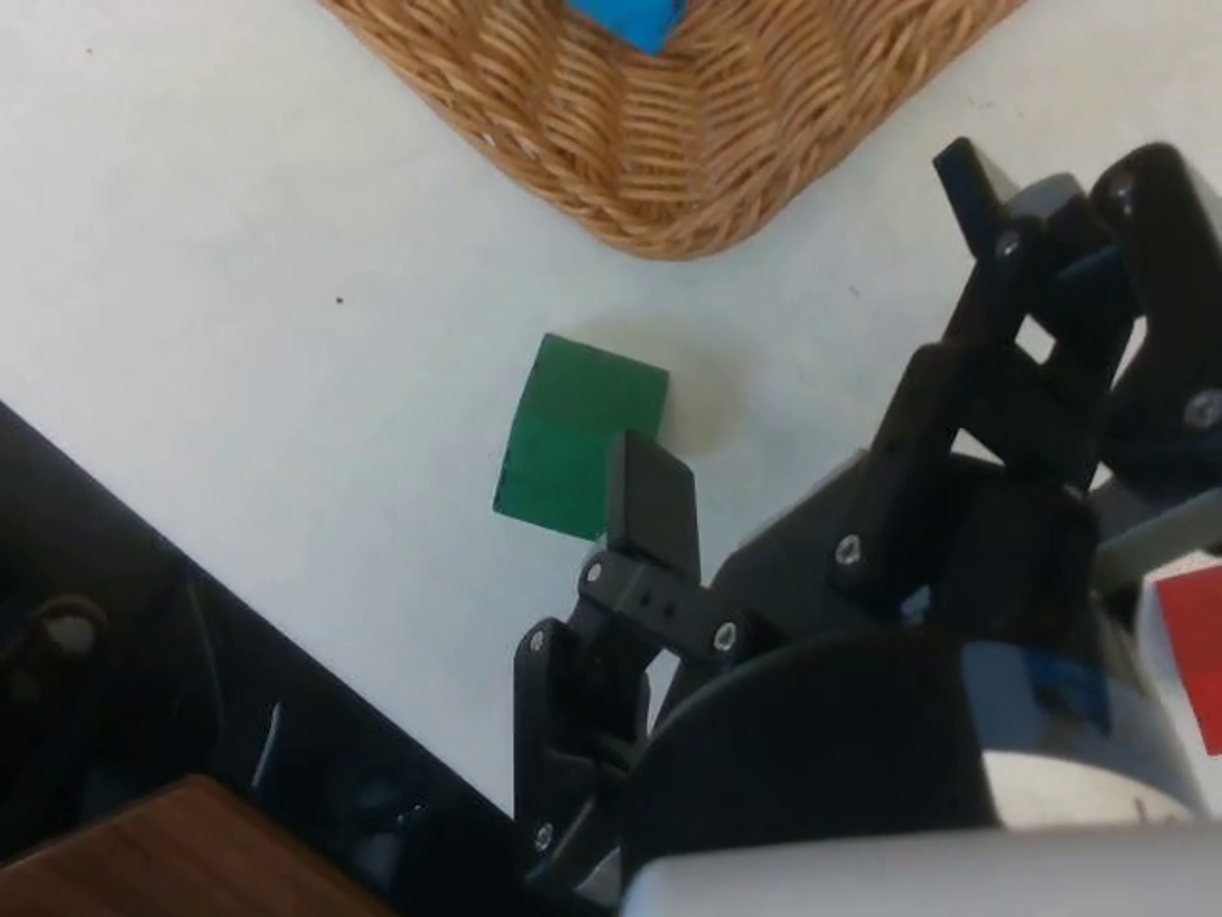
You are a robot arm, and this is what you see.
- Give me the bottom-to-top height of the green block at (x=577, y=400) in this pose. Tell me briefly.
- It stands 0.051 meters high.
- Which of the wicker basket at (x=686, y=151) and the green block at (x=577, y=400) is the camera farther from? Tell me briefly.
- That would be the green block.
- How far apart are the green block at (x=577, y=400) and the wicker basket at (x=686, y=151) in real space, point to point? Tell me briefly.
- I get 0.100 meters.
